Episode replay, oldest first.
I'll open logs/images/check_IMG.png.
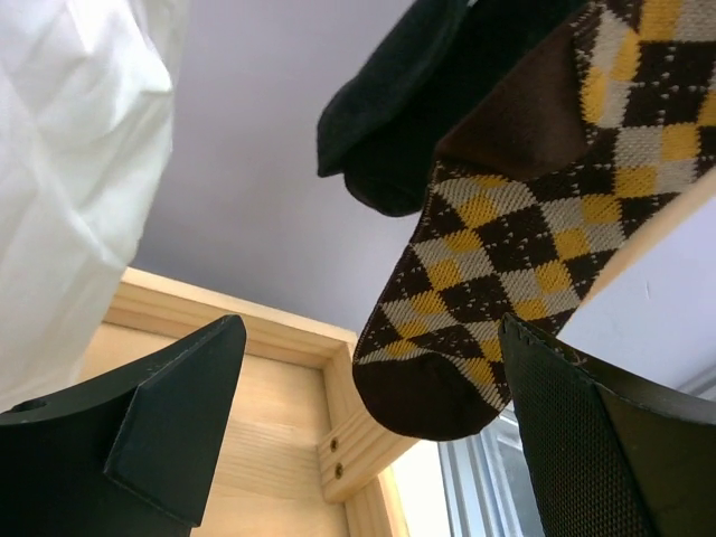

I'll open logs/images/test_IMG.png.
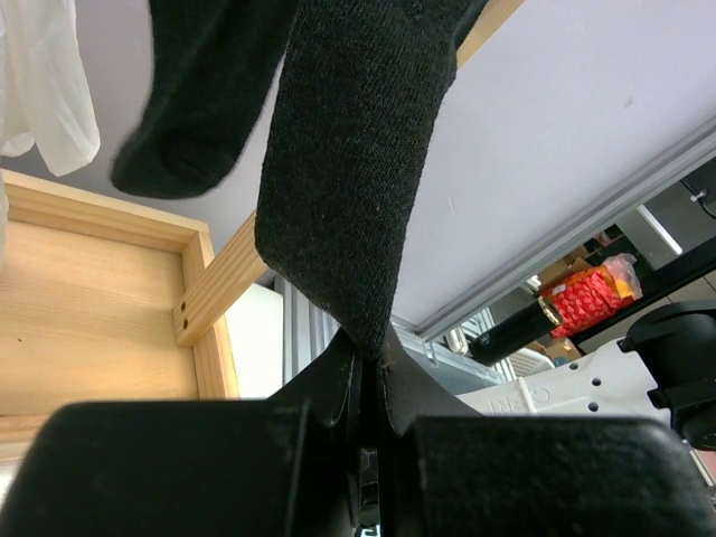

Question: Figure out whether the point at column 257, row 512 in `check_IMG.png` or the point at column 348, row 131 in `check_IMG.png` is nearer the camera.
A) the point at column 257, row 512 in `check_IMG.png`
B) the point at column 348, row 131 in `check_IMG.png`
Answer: B

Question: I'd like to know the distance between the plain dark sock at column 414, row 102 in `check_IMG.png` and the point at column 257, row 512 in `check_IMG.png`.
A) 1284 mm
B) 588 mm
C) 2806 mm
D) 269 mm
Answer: D

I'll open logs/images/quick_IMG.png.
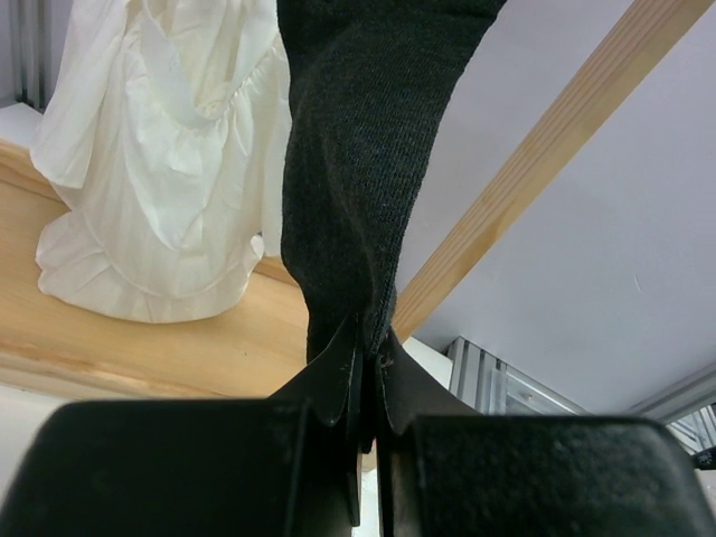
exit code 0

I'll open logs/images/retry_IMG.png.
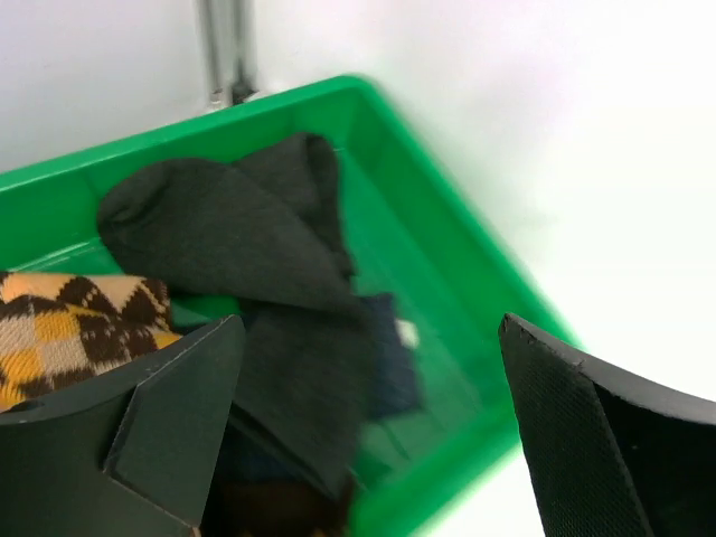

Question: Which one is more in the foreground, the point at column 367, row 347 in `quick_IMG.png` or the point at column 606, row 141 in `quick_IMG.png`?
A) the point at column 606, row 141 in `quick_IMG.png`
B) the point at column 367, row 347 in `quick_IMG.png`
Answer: B

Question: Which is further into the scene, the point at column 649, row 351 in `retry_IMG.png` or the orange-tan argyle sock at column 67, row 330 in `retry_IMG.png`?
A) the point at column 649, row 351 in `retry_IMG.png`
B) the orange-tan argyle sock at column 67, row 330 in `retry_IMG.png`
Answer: A

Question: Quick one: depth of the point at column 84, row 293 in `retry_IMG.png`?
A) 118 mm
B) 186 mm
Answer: B

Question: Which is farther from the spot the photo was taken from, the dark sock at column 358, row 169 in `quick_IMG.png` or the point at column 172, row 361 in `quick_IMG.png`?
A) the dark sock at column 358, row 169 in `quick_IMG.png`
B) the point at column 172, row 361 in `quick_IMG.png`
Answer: B

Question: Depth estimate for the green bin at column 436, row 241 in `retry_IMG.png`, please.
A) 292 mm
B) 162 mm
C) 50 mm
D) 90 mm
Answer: A

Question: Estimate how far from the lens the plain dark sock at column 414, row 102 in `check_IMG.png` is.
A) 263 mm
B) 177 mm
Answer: B

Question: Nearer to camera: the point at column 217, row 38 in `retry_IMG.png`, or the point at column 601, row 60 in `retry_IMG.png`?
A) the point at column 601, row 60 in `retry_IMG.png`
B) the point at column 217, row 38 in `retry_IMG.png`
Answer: A

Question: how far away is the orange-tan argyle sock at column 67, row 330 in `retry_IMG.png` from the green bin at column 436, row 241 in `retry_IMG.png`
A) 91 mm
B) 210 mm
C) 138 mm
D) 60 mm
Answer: B

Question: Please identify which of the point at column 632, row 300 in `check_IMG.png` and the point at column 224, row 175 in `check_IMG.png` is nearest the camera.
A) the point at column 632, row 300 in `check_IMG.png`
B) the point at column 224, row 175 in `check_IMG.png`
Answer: B

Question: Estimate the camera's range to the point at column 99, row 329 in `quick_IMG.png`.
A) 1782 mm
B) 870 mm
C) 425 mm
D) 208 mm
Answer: C

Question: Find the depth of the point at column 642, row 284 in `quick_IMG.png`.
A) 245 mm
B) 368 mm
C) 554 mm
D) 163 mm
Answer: C

